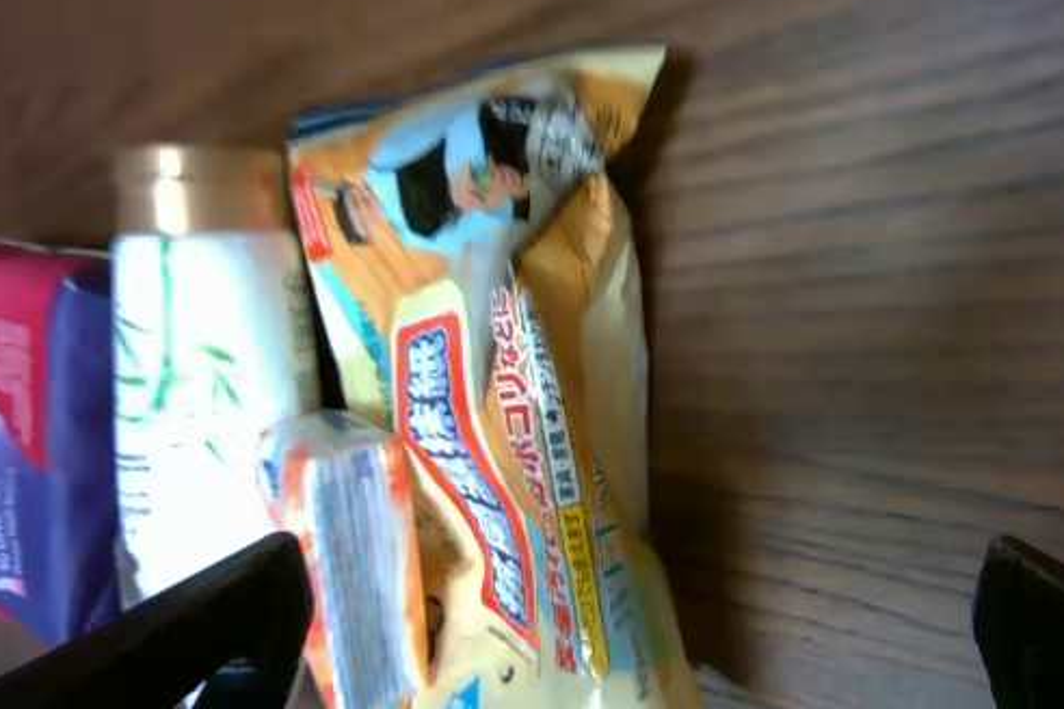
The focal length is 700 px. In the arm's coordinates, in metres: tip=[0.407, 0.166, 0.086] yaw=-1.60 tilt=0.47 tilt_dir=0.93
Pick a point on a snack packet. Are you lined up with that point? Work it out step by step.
Snack packet: at (463, 221)
Spot straight below the gripper: (779, 401)
Offset right in the picture ~ -0.060 m
Offset up in the picture ~ 0.045 m
Picture right, in the arm's axes = (cos(yaw), sin(yaw)) = (cos(-1.60), sin(-1.60)) = (-0.029, -1.000)
Picture up, in the arm's axes = (-sin(yaw), cos(yaw)) = (1.000, -0.029)
Move = offset right * picture right + offset up * picture up = -0.060 * (-0.029, -1.000) + 0.045 * (1.000, -0.029) = (0.047, 0.059) m
New position = tip + move = (0.407, 0.166) + (0.047, 0.059) = (0.454, 0.225) m
Length of the move = sqrt(0.047**2 + 0.059**2) = 0.075 m
Lined up (within 0.02 m)? 0.075 >= 0.02, so no
